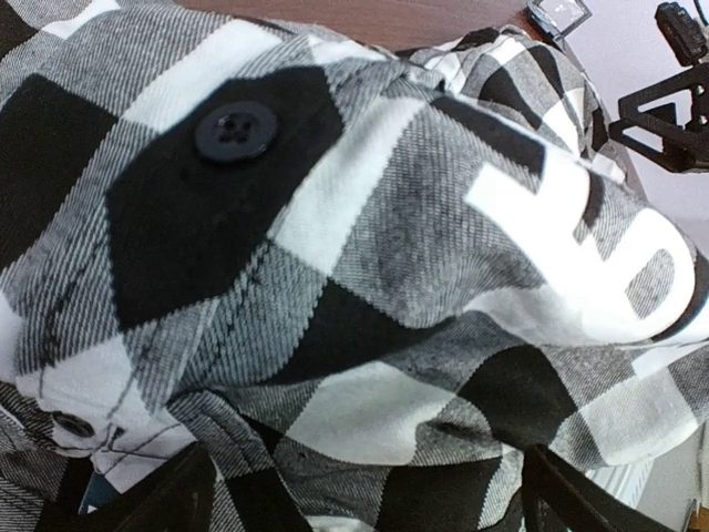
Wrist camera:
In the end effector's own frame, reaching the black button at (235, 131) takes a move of 1 inch left, 3 inches up and 0 inches back.
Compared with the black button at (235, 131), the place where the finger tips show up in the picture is lower.
